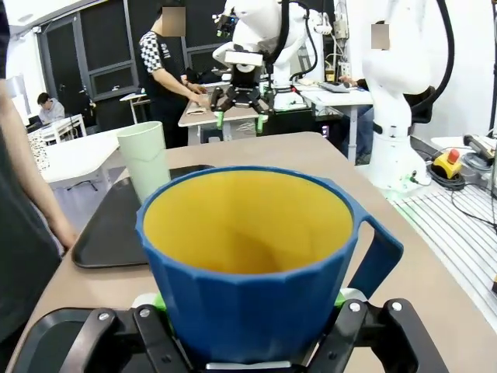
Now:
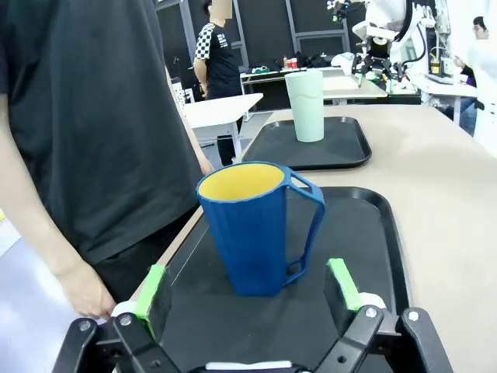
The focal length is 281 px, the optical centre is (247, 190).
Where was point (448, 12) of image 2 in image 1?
[347, 17]
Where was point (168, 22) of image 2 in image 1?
[61, 43]
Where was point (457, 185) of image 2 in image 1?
hidden
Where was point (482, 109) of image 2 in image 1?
[380, 132]
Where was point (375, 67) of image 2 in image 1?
[239, 101]
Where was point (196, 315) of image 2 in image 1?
out of view
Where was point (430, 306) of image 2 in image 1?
out of view
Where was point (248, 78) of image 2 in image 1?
[137, 98]
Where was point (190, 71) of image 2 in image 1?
[82, 95]
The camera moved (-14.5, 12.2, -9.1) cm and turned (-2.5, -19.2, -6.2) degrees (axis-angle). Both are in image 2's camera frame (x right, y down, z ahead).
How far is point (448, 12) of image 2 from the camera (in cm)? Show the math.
Same point in image 1: (347, 17)
Lens distortion: too large to triangulate
Estimated depth ≈ 320.6 cm
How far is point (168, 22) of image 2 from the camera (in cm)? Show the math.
Same point in image 1: (61, 43)
Lens distortion: too large to triangulate
Estimated depth ≈ 458.2 cm
